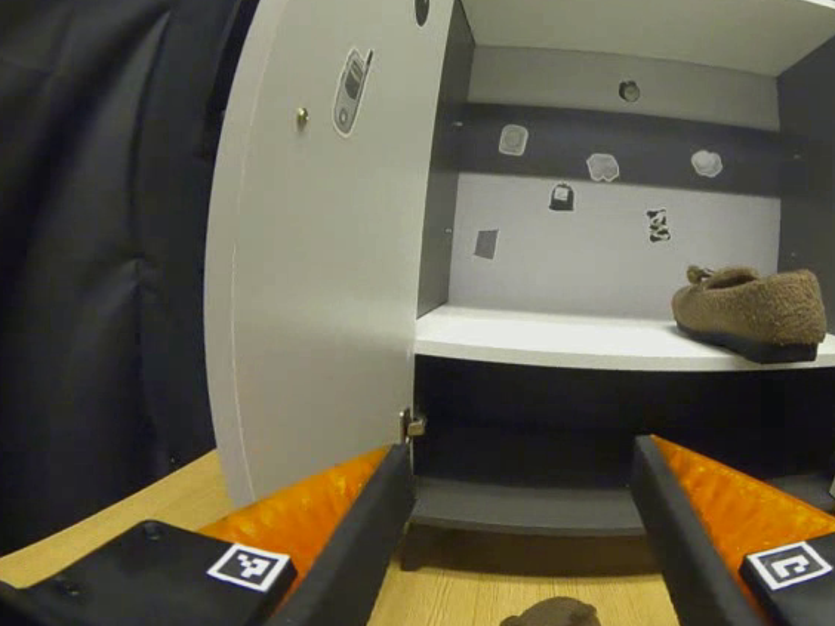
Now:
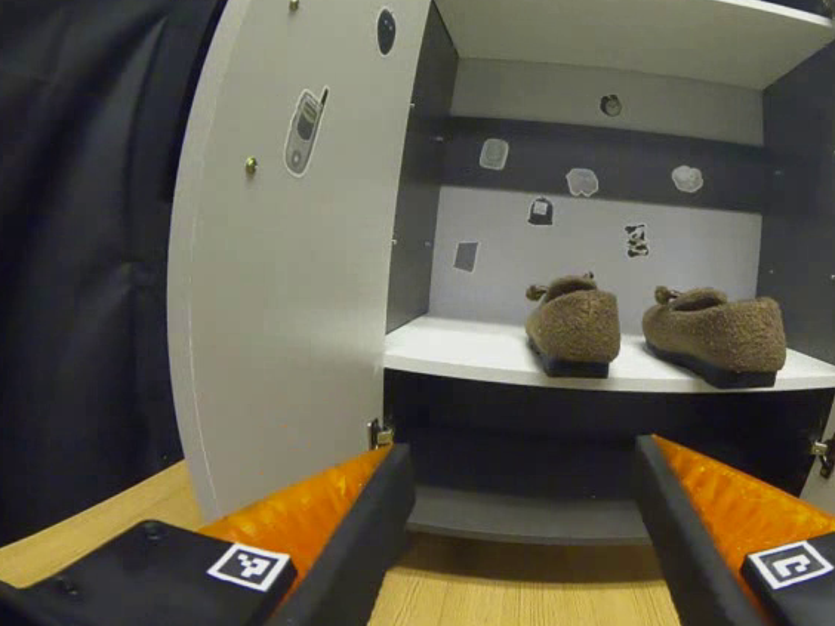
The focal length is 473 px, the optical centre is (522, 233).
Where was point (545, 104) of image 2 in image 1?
[564, 91]
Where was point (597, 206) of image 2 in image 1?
[618, 191]
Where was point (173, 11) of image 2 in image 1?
[178, 5]
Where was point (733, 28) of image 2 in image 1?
[751, 13]
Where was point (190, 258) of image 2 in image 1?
[236, 204]
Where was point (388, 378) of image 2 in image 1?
[419, 364]
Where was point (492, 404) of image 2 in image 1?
[523, 390]
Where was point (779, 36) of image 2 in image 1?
[796, 21]
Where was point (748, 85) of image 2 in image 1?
[763, 71]
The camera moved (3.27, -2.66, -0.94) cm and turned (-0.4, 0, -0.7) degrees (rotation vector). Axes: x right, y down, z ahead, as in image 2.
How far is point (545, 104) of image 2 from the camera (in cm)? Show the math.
In image 1: (564, 91)
Lens distortion: too large to triangulate
Estimated depth ≈ 72.0 cm
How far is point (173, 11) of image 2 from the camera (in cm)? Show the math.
In image 1: (178, 5)
Lens distortion: too large to triangulate
Estimated depth ≈ 81.9 cm
